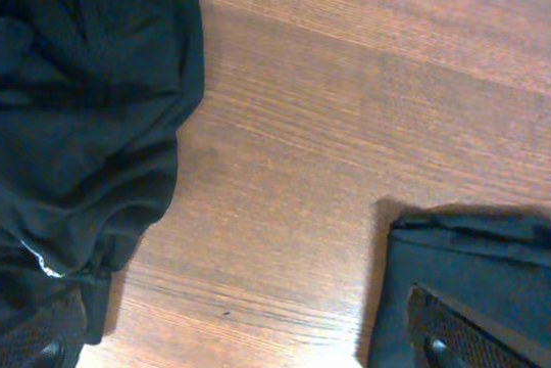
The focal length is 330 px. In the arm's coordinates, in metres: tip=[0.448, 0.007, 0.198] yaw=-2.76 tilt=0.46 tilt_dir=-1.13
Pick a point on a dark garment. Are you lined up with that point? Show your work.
Dark garment: pixel (495, 261)
Going straight down, the gripper lands at: (254, 223)
Offset right in the picture ≈ 0.214 m
Offset up in the picture ≈ -0.032 m
Picture right, in the arm's axes = (cos(yaw), sin(yaw)) = (cos(-2.76), sin(-2.76)) = (-0.928, -0.372)
Picture up, in the arm's axes = (-sin(yaw), cos(yaw)) = (0.372, -0.928)
Move = offset right * picture right + offset up * picture up = 0.214 * (-0.928, -0.372) + (-0.032) * (0.372, -0.928) = (-0.210, -0.050) m
Goal = tip + move = (0.448, 0.007) + (-0.210, -0.050) = (0.238, -0.043) m
Distance to move = sqrt((-0.210)^2 + (-0.050)^2) = 0.216 m
Lined up (within 0.02 m)? 0.216 >= 0.02, so no
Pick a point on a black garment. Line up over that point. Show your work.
Black garment: pixel (61, 92)
Going straight down, the gripper lands at: (254, 223)
Offset right in the picture ≈ -0.150 m
Offset up in the picture ≈ 0.104 m
Picture right, in the arm's axes = (cos(yaw), sin(yaw)) = (cos(-2.76), sin(-2.76)) = (-0.928, -0.372)
Picture up, in the arm's axes = (-sin(yaw), cos(yaw)) = (0.372, -0.928)
Move = offset right * picture right + offset up * picture up = -0.150 * (-0.928, -0.372) + 0.104 * (0.372, -0.928) = (0.178, -0.041) m
Goal = tip + move = (0.448, 0.007) + (0.178, -0.041) = (0.626, -0.034) m
Distance to move = sqrt(0.178^2 + (-0.041)^2) = 0.183 m
Lined up before the move (within 0.02 m)? 0.183 >= 0.02, so no
